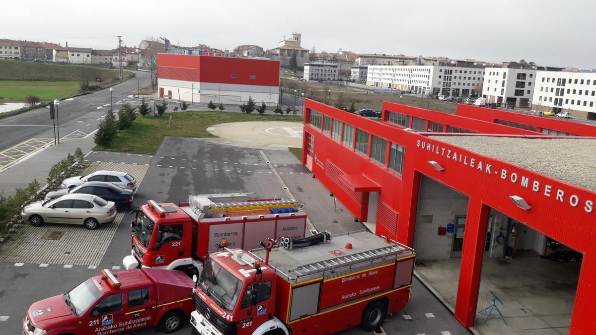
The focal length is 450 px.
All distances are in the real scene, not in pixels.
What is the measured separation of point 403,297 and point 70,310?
8703 mm

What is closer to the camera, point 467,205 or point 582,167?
point 582,167

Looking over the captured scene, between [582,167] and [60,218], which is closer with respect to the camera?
[582,167]

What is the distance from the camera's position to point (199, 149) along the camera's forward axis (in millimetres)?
37188

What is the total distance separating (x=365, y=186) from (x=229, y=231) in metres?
8.01

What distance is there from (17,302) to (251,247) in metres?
6.71

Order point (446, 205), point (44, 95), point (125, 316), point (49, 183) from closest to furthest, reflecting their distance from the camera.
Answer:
point (125, 316)
point (446, 205)
point (49, 183)
point (44, 95)

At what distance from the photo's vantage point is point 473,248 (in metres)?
12.5

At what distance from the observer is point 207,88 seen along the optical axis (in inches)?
2827

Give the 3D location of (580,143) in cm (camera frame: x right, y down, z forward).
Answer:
(1075, -92, 1695)

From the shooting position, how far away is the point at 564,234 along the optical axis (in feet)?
30.8

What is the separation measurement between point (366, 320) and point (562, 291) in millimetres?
7727

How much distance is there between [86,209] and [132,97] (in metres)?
60.1

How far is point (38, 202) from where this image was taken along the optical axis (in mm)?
18641

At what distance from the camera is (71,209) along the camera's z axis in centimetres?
1825

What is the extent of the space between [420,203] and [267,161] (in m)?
19.3

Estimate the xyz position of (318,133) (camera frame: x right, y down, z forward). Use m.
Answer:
(1.38, -2.32, 30.64)

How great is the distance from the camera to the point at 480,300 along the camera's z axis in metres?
14.2

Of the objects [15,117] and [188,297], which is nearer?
[188,297]

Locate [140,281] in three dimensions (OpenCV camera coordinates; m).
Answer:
(-3.94, 2.85, 11.17)

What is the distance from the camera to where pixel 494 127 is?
74.0 feet

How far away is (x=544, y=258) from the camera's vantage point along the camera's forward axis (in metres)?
17.9

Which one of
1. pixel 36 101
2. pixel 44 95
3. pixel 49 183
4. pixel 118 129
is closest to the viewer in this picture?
pixel 49 183
